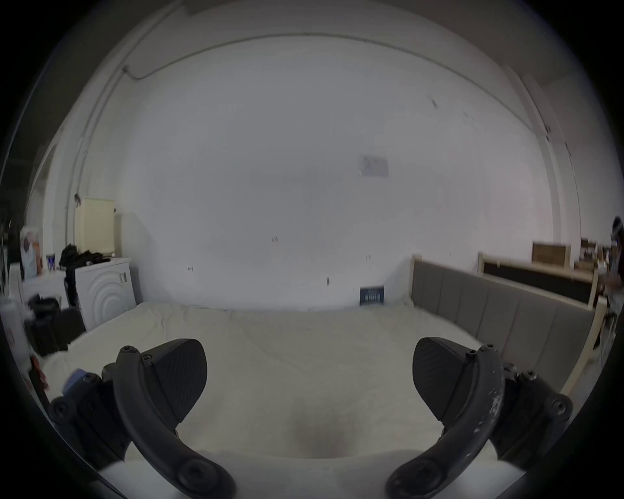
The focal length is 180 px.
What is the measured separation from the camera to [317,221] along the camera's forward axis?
117.0 cm

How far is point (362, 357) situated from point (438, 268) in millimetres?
636

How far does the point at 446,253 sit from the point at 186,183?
2070 mm

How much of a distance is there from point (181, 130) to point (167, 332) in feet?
4.916

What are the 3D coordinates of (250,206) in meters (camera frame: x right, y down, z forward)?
(-0.402, -0.285, 1.143)

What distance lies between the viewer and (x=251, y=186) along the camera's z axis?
1133 millimetres

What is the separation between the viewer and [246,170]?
112.3 centimetres

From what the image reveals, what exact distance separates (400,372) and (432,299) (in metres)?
0.548

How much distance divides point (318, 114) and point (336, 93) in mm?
277

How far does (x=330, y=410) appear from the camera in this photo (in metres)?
0.385

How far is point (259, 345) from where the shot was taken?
0.711m

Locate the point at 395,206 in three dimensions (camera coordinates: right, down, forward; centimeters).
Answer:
(58.4, -30.8, 118.6)

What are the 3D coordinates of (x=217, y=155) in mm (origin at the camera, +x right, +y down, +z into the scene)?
(-676, -676, 1101)

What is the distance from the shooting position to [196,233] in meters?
1.135

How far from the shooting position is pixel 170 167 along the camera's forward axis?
42.59 inches

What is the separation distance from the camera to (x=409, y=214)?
119.4cm

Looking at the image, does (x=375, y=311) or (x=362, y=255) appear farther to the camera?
(x=362, y=255)

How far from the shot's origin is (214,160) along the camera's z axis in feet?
3.618

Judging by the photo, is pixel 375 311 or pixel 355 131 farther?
pixel 355 131

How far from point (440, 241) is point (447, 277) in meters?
0.589

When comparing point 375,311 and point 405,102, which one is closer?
point 375,311
